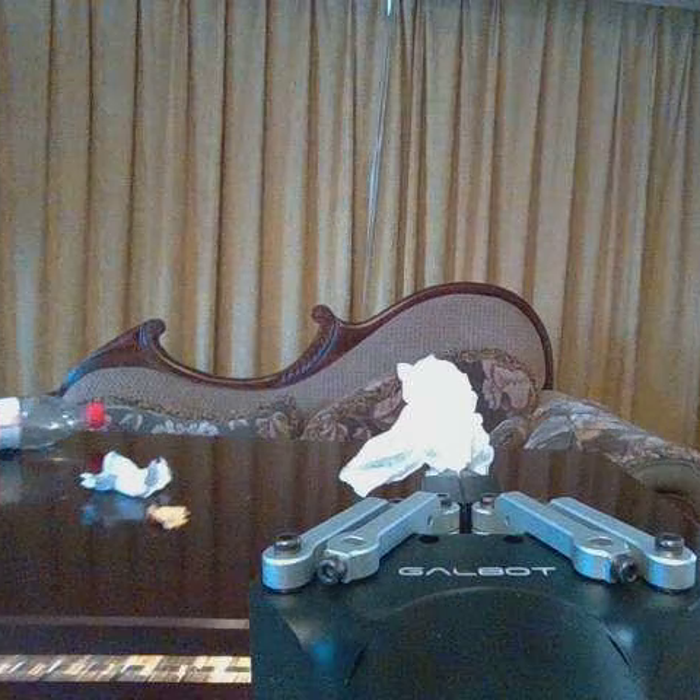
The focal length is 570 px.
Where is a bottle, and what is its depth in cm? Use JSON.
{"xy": [29, 422], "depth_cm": 65.7}
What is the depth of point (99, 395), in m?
1.764
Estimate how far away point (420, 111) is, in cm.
244.6
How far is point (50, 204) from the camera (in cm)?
232.2
